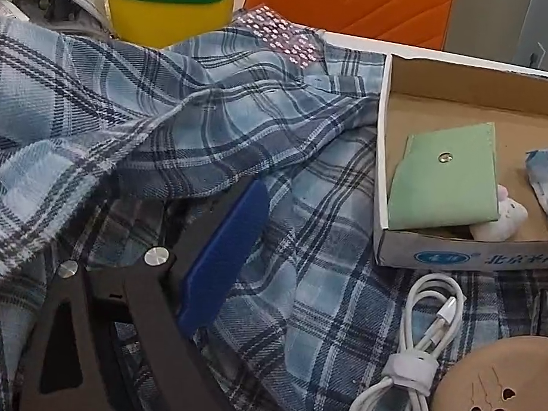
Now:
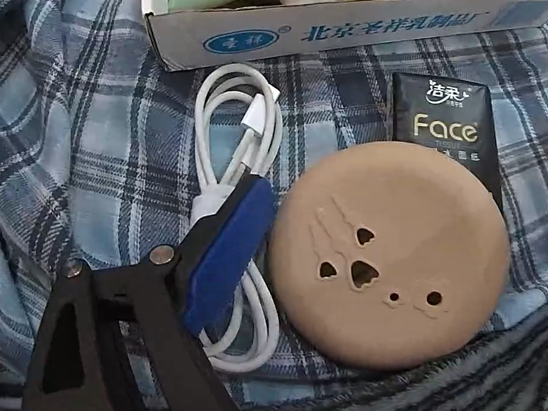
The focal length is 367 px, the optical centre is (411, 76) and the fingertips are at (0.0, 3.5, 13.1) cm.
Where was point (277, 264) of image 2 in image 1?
[438, 404]
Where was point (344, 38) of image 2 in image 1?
[514, 264]
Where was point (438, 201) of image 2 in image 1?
out of view
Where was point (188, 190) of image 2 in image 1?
[383, 348]
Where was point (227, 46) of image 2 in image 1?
[431, 259]
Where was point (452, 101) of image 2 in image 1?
out of view
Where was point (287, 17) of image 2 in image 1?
[479, 248]
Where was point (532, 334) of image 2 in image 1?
out of view
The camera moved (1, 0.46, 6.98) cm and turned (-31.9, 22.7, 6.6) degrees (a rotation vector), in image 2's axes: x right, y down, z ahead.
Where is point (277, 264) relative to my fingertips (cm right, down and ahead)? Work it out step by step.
In image 1: (438, 404)
Lens distortion: too large to triangulate
Depth: about 10.0 cm
Right of the camera: about -4.3 cm
Down from the camera: about 6.0 cm
From the fingertips = (right, down, depth) - fingertips = (-4.3, 6.0, 10.0) - (0.0, 3.5, 13.1) = (-4.3, 2.5, -3.1) cm
Between the fingers? maybe
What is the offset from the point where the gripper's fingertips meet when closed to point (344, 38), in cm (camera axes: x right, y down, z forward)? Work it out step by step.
In image 1: (514, 264)
Lens distortion: too large to triangulate
Depth: about 16.5 cm
Right of the camera = (x - centre x) * depth / focal length = (344 - 411) * 16.5 / 367 = -3.0 cm
Down from the camera = (y - centre y) * depth / focal length = (38 - 76) * 16.5 / 367 = -1.7 cm
From the fingertips = (right, down, depth) - fingertips = (-3.0, -1.7, 16.5) - (0.0, 3.5, 13.1) = (-3.0, -5.2, 3.4) cm
Between the fingers? no
